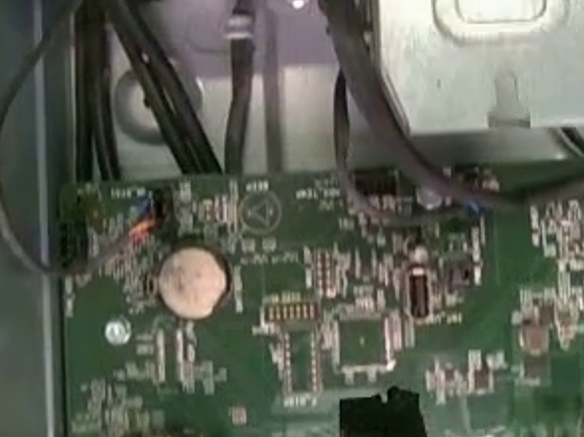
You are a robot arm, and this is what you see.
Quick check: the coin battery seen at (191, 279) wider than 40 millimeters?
no
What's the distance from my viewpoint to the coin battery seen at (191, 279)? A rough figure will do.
0.23 meters
